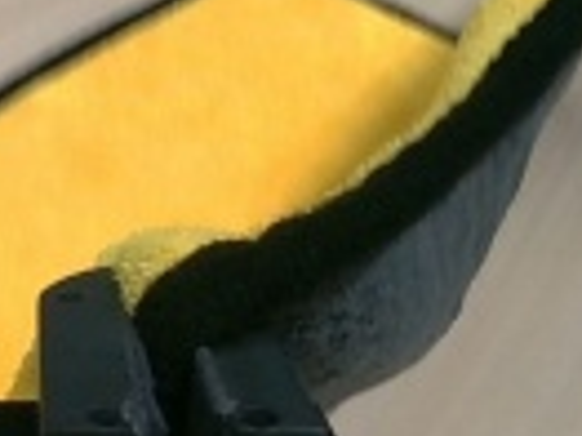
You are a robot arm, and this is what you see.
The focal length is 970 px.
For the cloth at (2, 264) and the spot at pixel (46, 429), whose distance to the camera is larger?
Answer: The cloth at (2, 264) is deeper.
